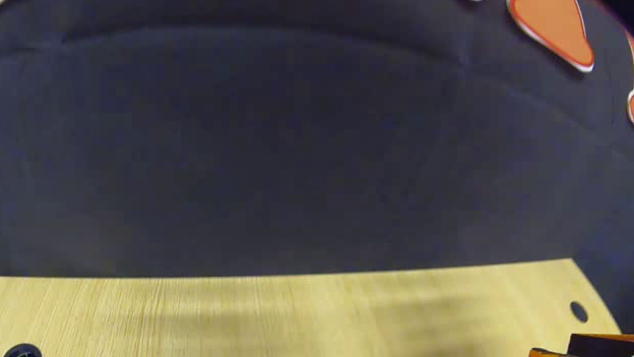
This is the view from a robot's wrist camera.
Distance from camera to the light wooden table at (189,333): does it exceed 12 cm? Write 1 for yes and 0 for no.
1
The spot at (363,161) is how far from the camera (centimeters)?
roughly 30.3 cm
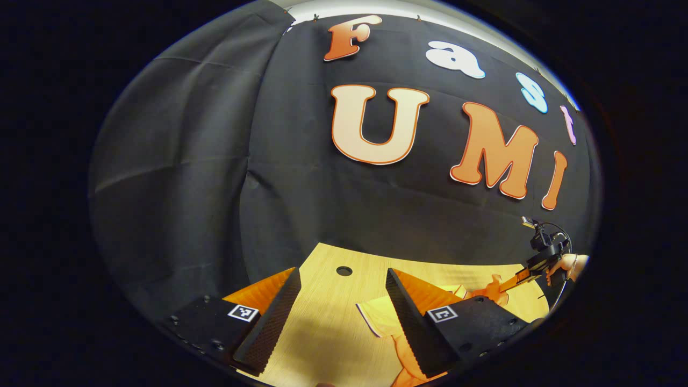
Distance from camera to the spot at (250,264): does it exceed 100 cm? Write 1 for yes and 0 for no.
0
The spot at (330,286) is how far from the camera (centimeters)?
roughly 48.9 cm
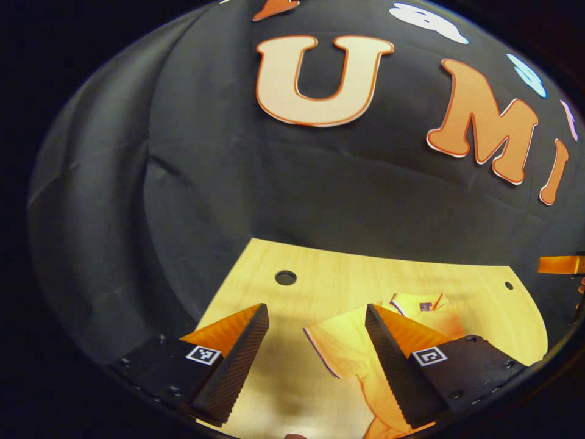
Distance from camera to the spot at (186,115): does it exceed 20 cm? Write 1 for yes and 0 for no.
1
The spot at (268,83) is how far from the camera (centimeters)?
roughly 35.9 cm
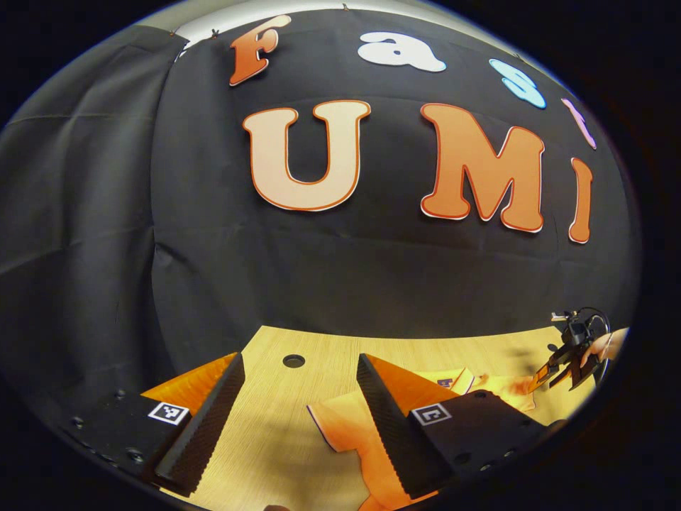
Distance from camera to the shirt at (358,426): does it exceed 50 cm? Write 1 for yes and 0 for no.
0
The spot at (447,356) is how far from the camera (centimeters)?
roughly 53.1 cm
